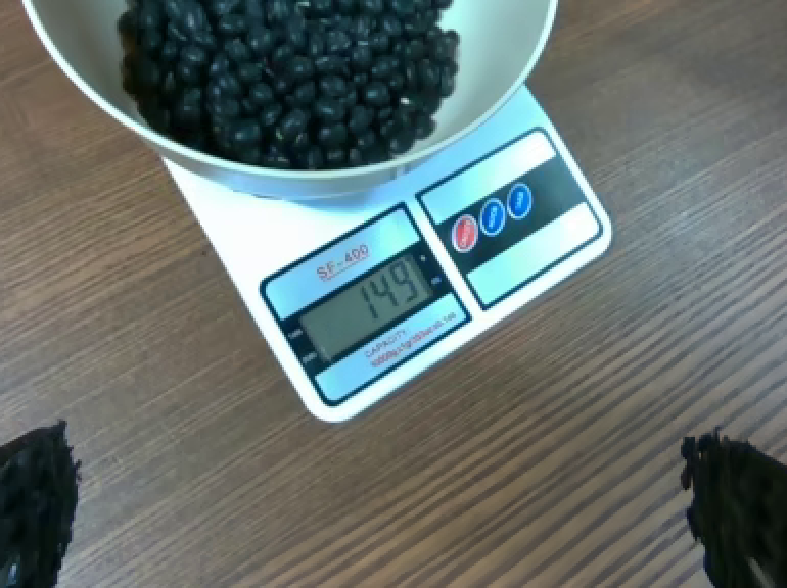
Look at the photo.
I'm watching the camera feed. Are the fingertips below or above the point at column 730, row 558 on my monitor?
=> In the camera image, the fingertips are above the point at column 730, row 558.
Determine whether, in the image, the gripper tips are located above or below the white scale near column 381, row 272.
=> The gripper tips appear below the white scale near column 381, row 272 in the image.
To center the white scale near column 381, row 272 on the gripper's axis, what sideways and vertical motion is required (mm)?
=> To line the gripper up with the white scale near column 381, row 272 in its own frame, it should move 7mm to the left and 59mm down.
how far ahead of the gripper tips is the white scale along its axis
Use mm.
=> Depth-wise, along the approach, the white scale lies in front of the fingers by 161mm.
